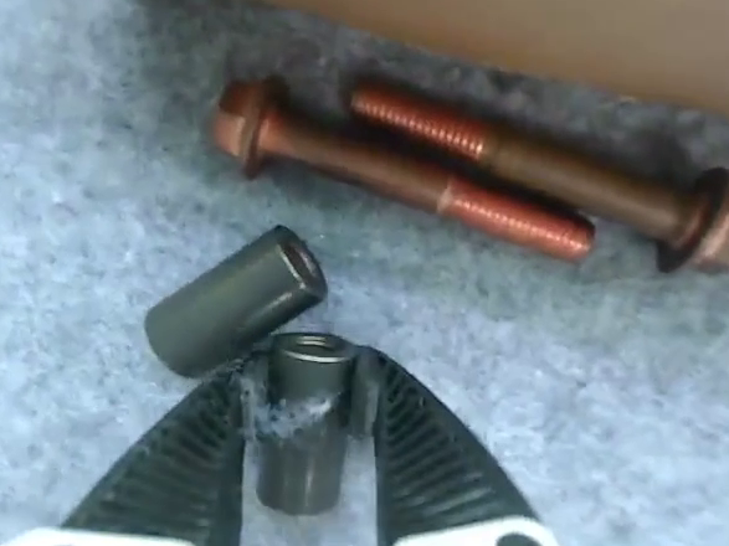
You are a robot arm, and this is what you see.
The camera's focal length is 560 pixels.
**How far off is pixel (195, 53) from pixel (402, 65) in metres? Tell me briefly.**
Pixel (402, 65) and pixel (195, 53) sit about 0.042 m from each other.

**Quick one: depth of the dark sleeve at pixel (302, 436) in metres? Answer in a sentence.**
The z-distance from the camera to the dark sleeve at pixel (302, 436) is 0.108 m.

**Tell me how far it is between pixel (370, 89) and the dark sleeve at pixel (302, 436). Measure in metres. Answer in a sentence.**
Pixel (370, 89) and the dark sleeve at pixel (302, 436) sit about 0.067 m from each other.

**Determine the distance from pixel (667, 323) to pixel (87, 307). Measure in metres. Answer in a sentence.**
In the real scene, pixel (667, 323) and pixel (87, 307) are separated by 0.123 m, point to point.

**Compute the depth of pixel (87, 307) in camera coordinates. Measure in metres. Answer in a sentence.**
Relative to the camera, pixel (87, 307) sits at a depth of 0.129 m.

**Which of these is closer to the viewer: pixel (195, 53) or pixel (230, 513)? Answer in a sentence.**
Out of pixel (195, 53) and pixel (230, 513), closest to the camera is pixel (230, 513).

**Compute the depth of pixel (667, 323) in camera coordinates. Measure in metres. Tell me briefly.**
The depth at pixel (667, 323) is 0.107 m.

**If I'm looking through this camera, how far away is pixel (370, 89) in metres? Tell me briefly.**
The range from the camera to pixel (370, 89) is 0.104 m.

